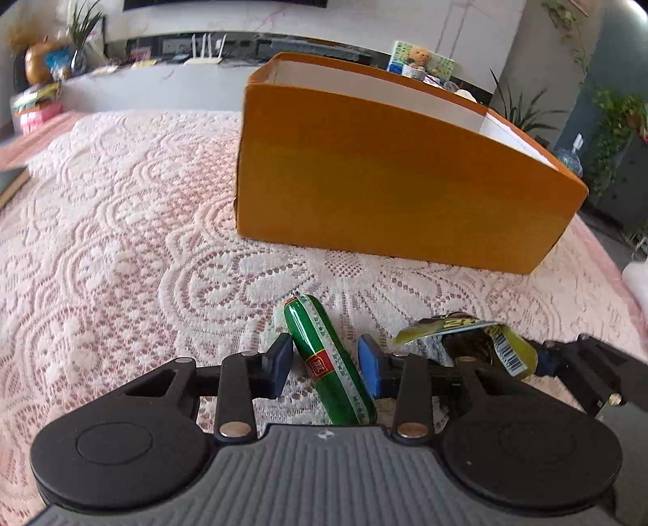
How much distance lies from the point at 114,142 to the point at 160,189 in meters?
0.160

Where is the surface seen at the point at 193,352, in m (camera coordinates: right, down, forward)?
(-0.072, 0.043, 0.147)

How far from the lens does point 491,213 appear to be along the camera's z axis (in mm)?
204

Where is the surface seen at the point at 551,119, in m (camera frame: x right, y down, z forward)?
(1.700, -1.155, 1.596)

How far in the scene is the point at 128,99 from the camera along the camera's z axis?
1197mm

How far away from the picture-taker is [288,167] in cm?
17.3

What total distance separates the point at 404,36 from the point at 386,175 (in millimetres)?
1751

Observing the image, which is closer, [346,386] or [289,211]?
[346,386]

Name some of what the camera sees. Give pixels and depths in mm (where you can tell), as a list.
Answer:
- orange box (389, 189): 188 mm
- green sausage stick (328, 360): 134 mm
- lace tablecloth (100, 226)

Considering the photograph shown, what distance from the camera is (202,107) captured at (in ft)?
4.350

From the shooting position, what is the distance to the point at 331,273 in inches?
8.18

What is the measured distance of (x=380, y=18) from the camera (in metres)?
1.218

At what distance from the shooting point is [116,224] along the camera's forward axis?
0.197m

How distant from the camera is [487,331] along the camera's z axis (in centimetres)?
14.4

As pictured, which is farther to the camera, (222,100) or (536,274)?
(222,100)

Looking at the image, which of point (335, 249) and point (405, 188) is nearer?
point (405, 188)

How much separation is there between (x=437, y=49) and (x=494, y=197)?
179.1 cm

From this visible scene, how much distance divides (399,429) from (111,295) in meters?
0.181
